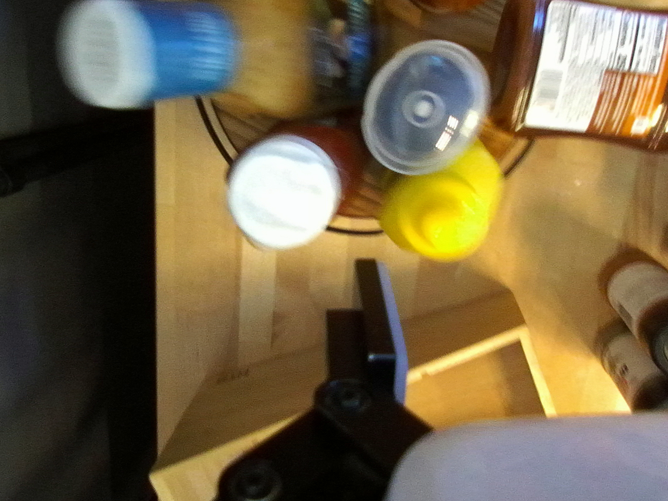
**Question:** The yellow bottle at x=444, y=210 is how far from the camera?
**Answer:** Roughly 30.0 cm.

**Question:** Hey, which is nearer the camera, the blue-capped bottle at x=270, y=44 or the point at x=571, y=466?
**Answer:** The point at x=571, y=466.

**Question:** Depth reading at the white-capped bottle at x=285, y=191?
**Answer:** Roughly 29.1 cm.

**Question:** How much is the distance from the blue-capped bottle at x=270, y=44 to the white-capped bottle at x=285, y=191?
**Answer:** Roughly 7.8 cm.

**Question:** how far is the point at x=577, y=442 from the yellow bottle at x=444, y=210 in real life
**Answer:** Roughly 22.6 cm.

**Question:** Tell me the distance from the camera to the point at x=382, y=260.
**Answer:** Roughly 48.7 cm.

**Question:** How far off is the point at x=577, y=442 from whoever took this picture?
**Answer:** Roughly 7.9 cm.

